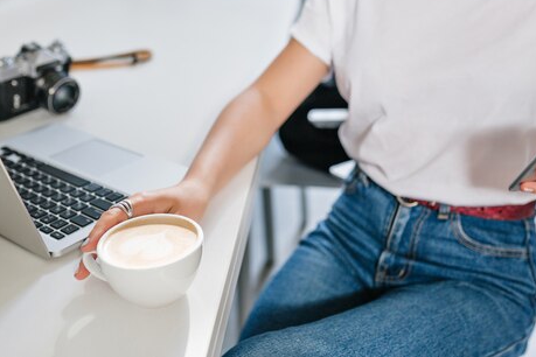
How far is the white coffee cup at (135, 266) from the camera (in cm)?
57.0
